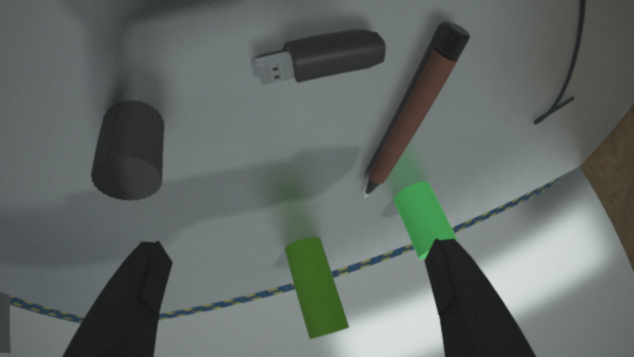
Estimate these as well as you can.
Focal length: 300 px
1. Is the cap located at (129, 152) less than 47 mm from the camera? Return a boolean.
false
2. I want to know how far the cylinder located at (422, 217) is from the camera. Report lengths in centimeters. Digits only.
21.5
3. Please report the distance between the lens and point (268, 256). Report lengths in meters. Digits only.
0.272
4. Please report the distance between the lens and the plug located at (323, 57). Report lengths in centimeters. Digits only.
9.2
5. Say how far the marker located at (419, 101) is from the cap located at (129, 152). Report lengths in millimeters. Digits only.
121
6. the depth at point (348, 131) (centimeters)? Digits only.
15.0
